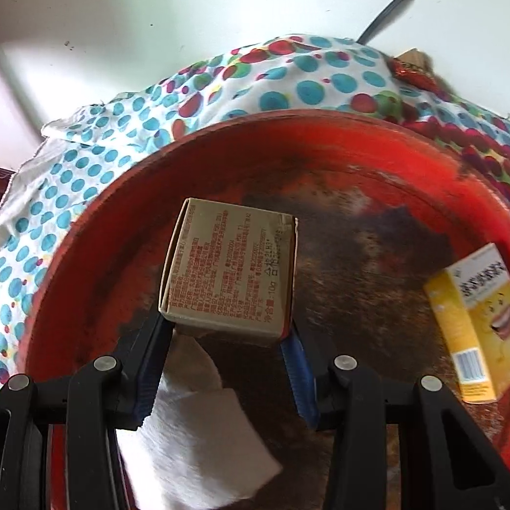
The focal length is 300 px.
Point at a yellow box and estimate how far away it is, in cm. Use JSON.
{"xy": [477, 308], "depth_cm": 11.9}
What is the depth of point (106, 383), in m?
0.071
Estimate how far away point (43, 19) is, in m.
0.342
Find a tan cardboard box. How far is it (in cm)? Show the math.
Location: (227, 278)
Edge pixels: (166, 258), (293, 282)
Size in pixels = √((293 − 166)² + (282 − 258)²) = 129 px
Actual size ≈ 4.4 cm
Depth = focal length × actual size / size in pixels = 300 × 4.4 / 129 = 10.2 cm
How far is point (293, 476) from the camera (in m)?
0.114
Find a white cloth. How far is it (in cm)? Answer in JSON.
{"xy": [195, 456], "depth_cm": 8.6}
